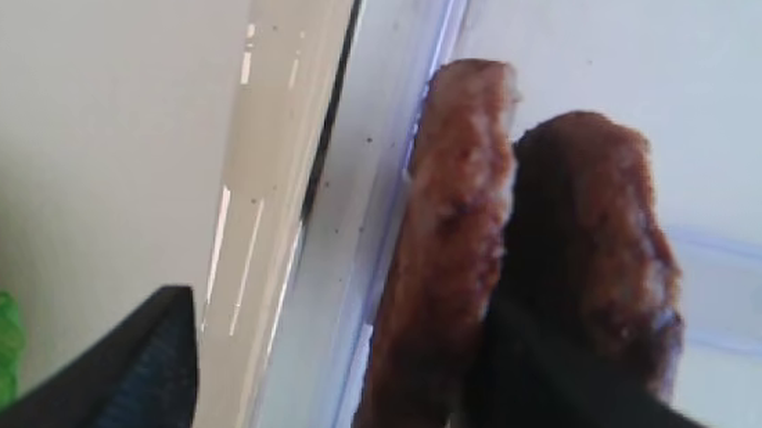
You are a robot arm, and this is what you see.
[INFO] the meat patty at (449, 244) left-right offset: Right: 1.8 cm
